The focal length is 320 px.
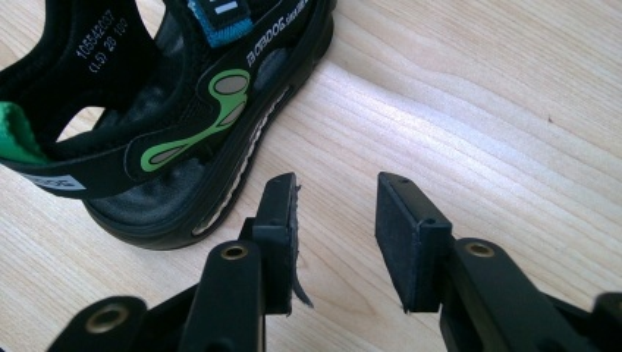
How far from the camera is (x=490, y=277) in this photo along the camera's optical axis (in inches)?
2.39

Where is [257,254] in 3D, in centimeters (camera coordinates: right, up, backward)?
(-1.2, -1.7, -7.0)

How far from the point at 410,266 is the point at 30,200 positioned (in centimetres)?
20.2

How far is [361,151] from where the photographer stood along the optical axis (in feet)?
0.549

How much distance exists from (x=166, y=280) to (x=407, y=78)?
0.165 m

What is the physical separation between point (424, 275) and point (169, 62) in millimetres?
143

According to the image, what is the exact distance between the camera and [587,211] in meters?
0.157

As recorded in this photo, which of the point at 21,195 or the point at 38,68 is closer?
the point at 38,68

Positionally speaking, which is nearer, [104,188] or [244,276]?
[244,276]

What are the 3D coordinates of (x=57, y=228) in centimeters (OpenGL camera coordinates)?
(-13.5, -2.8, -17.0)

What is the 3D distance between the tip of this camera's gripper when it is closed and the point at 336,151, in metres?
0.059

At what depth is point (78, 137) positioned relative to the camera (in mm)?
89

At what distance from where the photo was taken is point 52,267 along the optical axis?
16.6cm

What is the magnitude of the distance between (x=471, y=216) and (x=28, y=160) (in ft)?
0.573

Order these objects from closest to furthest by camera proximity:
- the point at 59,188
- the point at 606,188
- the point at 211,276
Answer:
1. the point at 211,276
2. the point at 59,188
3. the point at 606,188

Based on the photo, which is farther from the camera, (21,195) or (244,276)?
(21,195)

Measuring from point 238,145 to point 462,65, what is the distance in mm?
127

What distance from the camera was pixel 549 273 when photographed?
153mm

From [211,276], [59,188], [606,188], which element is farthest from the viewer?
[606,188]

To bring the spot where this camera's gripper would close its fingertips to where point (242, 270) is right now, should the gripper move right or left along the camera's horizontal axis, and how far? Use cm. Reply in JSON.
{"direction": "left", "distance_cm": 2.2}

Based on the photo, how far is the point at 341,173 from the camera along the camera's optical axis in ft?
0.545

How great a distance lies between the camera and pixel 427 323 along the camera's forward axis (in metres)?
0.153

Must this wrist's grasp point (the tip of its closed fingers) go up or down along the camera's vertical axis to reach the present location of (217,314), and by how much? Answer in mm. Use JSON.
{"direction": "down", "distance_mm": 17}

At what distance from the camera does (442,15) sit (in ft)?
0.580

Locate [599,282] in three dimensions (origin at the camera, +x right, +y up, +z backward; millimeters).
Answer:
(138, -51, -151)

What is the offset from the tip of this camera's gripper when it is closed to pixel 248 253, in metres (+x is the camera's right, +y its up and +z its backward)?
(-0.022, -0.010, 0.042)

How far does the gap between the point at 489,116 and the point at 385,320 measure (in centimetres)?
11.7
